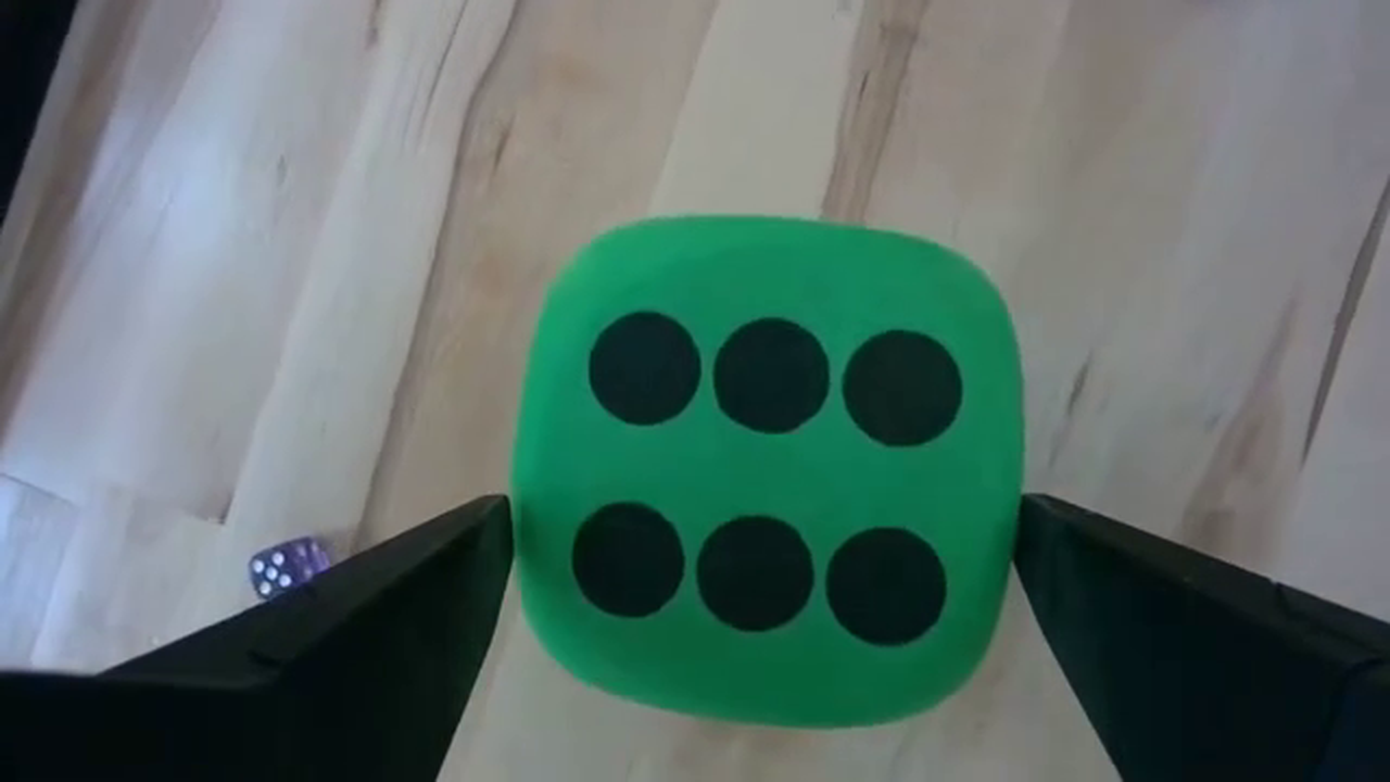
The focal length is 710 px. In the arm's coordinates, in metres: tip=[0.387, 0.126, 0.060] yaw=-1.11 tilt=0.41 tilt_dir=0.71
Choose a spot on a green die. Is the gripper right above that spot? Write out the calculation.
Green die: at (769, 463)
Going straight down, the gripper lands at: (766, 519)
Error right in the image ≈ 0.001 m
Error up in the image ≈ 0.008 m
Image right, in the arm's axes = (cos(yaw), sin(yaw)) = (cos(-1.11), sin(-1.11)) = (0.445, -0.896)
Image up, in the arm's axes = (-sin(yaw), cos(yaw)) = (0.896, 0.445)
Move = error right · image right + error up · image up = 0.001 · (0.445, -0.896) + 0.008 · (0.896, 0.445) = (0.008, 0.003) m
Target = tip + move = (0.387, 0.126) + (0.008, 0.003) = (0.395, 0.129) m
Length of the move = √(0.008² + 0.003²) = 0.009 m
Lined up (within 0.02 m)? 0.009 < 0.02, so yes
